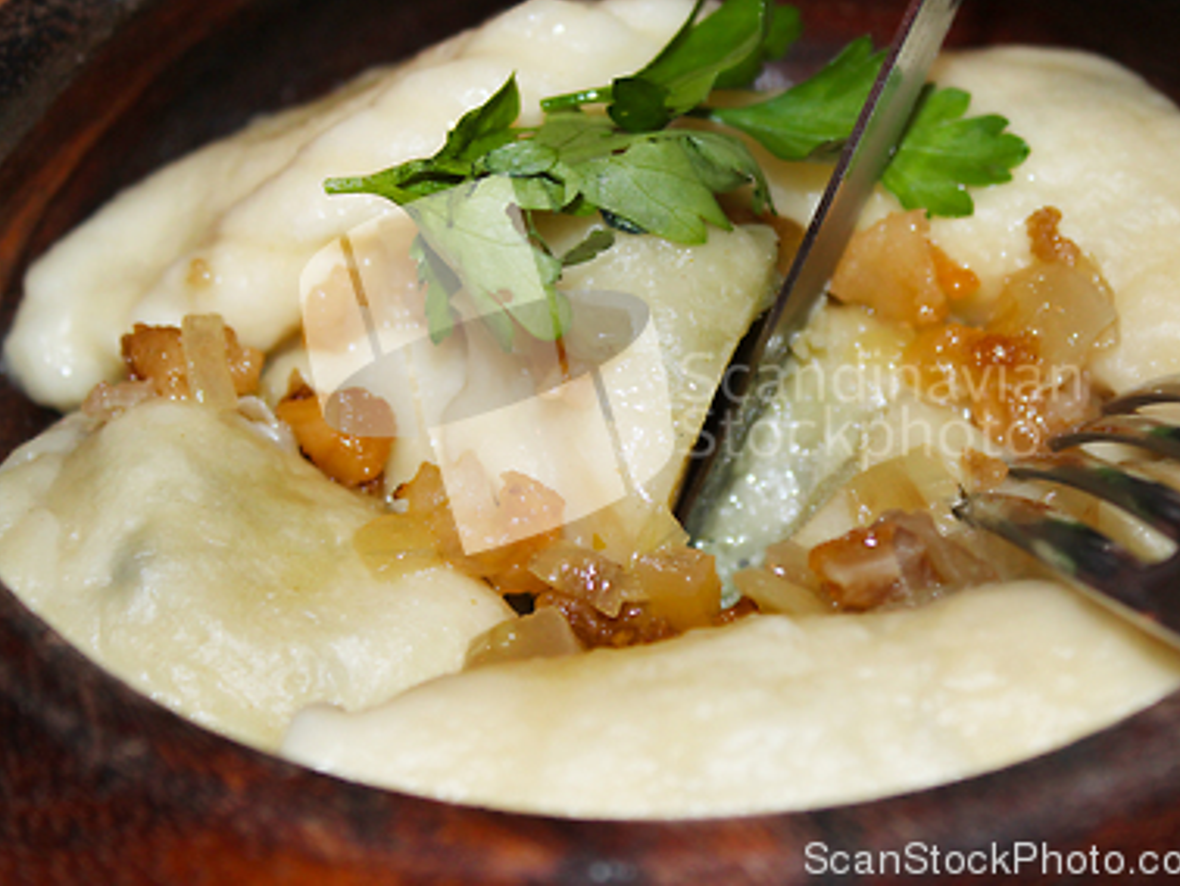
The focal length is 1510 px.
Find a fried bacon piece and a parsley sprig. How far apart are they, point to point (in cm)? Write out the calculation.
Fried bacon piece: pixel (900, 272), depth ≈ 13.7 cm
Parsley sprig: pixel (657, 163), depth ≈ 12.7 cm
Difference across the image ≈ 2.4 cm
Depth difference = 13.7 − 12.7 = 1.0 cm
Distance = √(difference across the image² + depth difference²) = √(2.4² + 1.0²) = 2.6 cm
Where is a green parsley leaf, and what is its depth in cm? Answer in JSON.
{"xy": [694, 60], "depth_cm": 14.0}
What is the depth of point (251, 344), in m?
0.138
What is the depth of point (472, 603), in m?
0.120
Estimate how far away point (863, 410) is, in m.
0.138
